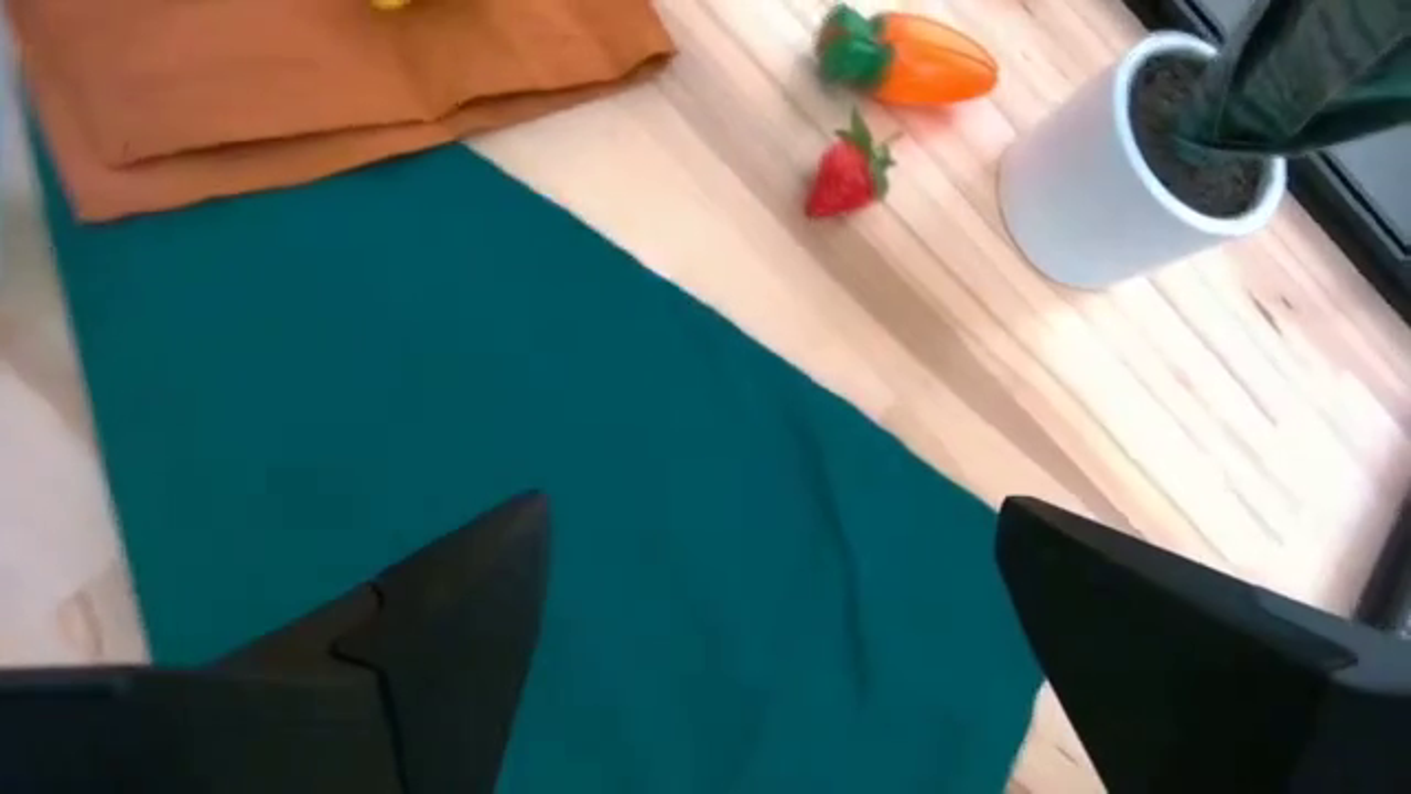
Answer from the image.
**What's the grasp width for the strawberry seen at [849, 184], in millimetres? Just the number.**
30

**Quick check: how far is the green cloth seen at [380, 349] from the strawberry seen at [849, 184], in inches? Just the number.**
8

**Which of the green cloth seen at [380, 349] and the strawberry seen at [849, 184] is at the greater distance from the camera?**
strawberry

